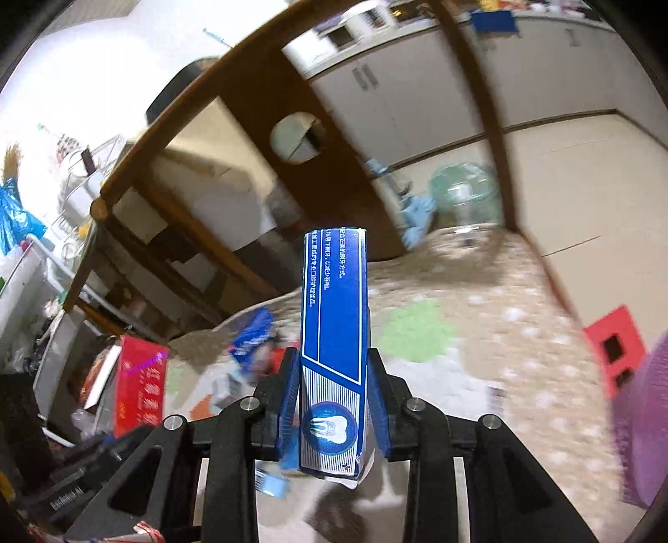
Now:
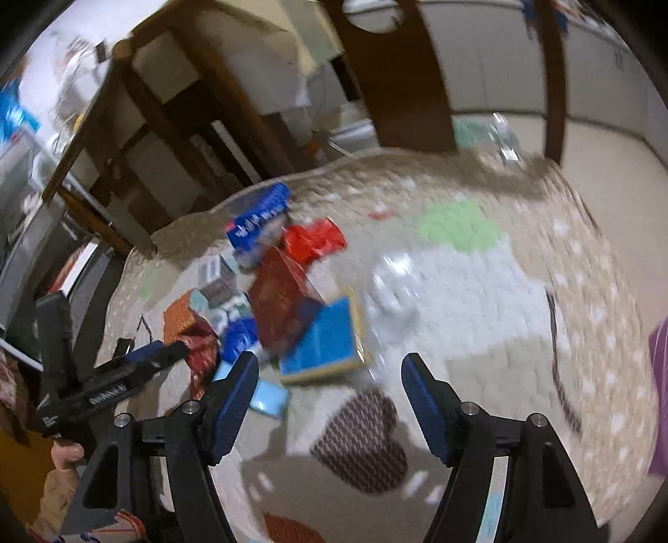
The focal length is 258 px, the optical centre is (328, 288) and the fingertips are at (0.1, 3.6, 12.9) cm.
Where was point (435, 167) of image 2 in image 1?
[394, 271]
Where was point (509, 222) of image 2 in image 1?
[463, 319]
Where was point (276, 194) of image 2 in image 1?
[262, 319]
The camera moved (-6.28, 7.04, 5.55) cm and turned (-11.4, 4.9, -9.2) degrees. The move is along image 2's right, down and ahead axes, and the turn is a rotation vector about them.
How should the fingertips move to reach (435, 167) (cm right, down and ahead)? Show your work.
Same point in image 1: (394, 271)
Lens distortion: too large to triangulate
Depth ~ 26.1 cm
Right of the camera ~ 12.6 cm
Down from the camera ~ -14.3 cm
From the fingertips = (right, down, depth) - fingertips = (12.6, -14.3, 26.1) - (0.1, 3.6, 12.9) = (12.5, -17.9, 13.2) cm
If I closed now, would that point be between the fingertips? no
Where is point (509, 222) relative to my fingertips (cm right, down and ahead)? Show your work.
Same point in image 1: (463, 319)
Lens distortion: too large to triangulate
Depth ~ 20.4 cm
Right of the camera ~ 18.0 cm
Down from the camera ~ -6.6 cm
From the fingertips = (right, down, depth) - fingertips = (18.0, -6.6, 20.4) - (0.1, 3.6, 12.9) = (17.9, -10.2, 7.5) cm
If I closed now, would that point be between the fingertips? no
